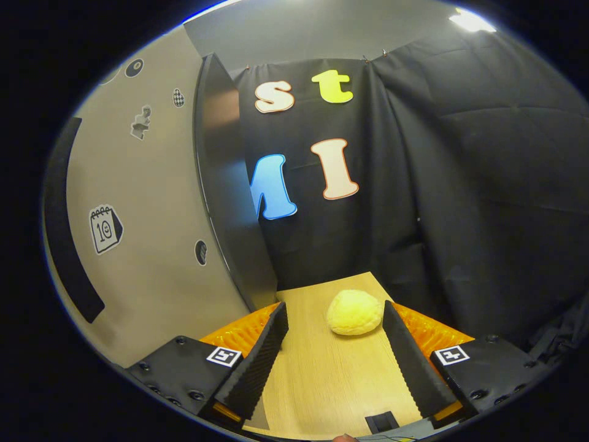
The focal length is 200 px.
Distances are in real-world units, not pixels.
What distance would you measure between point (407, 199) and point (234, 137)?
0.749 m

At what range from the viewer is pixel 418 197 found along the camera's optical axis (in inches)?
28.38

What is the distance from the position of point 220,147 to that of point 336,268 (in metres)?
0.738

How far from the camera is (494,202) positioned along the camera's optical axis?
399 millimetres

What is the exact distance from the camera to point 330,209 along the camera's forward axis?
32.54 inches

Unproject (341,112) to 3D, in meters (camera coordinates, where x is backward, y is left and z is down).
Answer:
(-0.792, -0.197, -0.601)

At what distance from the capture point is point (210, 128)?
0.334 metres

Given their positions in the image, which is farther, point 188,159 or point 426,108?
point 426,108

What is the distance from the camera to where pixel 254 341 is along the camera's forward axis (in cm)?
9.0

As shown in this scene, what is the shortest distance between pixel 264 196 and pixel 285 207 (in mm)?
100

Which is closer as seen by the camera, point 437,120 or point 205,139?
point 205,139

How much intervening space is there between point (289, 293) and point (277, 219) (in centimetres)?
35.2

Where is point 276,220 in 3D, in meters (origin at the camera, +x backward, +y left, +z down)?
(-0.812, 0.076, -0.004)

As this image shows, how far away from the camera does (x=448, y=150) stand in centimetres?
53.3

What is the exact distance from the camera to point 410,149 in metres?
0.690

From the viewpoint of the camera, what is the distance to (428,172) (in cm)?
65.1

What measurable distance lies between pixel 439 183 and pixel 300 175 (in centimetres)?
58.3

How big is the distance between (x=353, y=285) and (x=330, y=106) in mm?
929

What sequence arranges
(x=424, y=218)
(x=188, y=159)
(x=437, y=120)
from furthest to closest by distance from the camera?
(x=424, y=218) > (x=437, y=120) > (x=188, y=159)

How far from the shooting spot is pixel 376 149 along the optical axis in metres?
0.786

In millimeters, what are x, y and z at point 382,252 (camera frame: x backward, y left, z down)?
(-860, -419, 174)

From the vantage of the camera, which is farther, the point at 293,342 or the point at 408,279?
the point at 408,279

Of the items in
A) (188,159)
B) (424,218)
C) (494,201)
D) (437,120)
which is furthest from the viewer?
(424,218)
